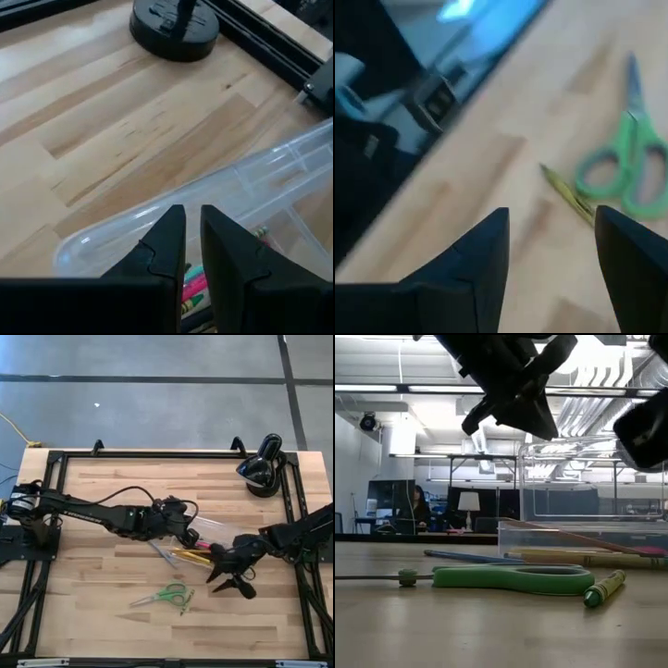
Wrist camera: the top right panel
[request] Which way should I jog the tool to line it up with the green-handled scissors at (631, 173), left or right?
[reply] From what I can see, right.
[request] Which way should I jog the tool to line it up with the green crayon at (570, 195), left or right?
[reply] From what I can see, right.
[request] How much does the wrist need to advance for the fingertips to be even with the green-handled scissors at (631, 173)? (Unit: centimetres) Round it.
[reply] Approximately 12 centimetres.
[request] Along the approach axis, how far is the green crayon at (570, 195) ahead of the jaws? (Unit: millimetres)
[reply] 115 millimetres along the approach axis.
